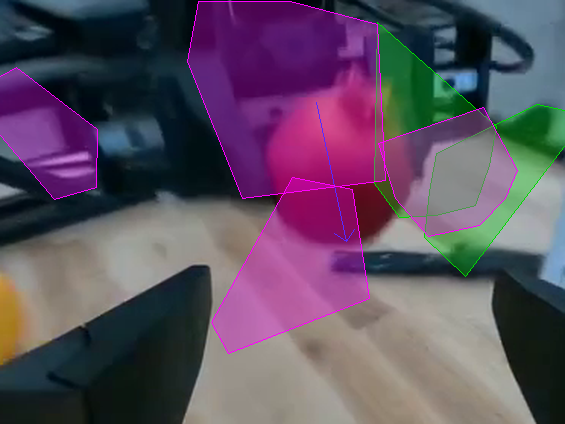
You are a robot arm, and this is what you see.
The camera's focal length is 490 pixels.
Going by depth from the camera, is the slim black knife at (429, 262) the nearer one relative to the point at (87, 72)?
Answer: Yes
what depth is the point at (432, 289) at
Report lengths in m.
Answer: 0.407 m
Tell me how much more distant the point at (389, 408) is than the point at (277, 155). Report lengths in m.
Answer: 0.178 m
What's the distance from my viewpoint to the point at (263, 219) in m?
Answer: 0.514 m
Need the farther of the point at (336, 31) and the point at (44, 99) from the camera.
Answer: The point at (44, 99)
